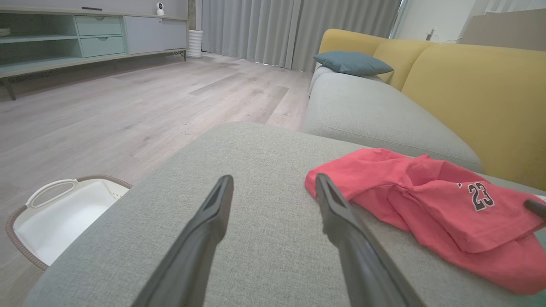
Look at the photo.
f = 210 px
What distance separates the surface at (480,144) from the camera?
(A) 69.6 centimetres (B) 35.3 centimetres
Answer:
(A) 69.6 centimetres
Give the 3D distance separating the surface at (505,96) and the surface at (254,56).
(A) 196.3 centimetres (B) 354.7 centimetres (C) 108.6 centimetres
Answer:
(B) 354.7 centimetres
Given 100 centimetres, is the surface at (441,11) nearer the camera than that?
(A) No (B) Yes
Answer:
(A) No
